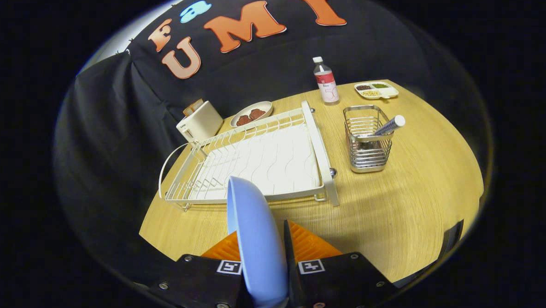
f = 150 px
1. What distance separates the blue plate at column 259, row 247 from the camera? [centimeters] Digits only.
7.6
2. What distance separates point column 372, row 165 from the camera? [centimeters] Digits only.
21.9
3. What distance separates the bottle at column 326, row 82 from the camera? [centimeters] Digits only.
38.5
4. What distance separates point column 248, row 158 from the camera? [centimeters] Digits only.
40.0
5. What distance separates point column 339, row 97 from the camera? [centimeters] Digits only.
47.9
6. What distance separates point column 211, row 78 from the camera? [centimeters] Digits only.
65.0
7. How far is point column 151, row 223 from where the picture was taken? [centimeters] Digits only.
38.0
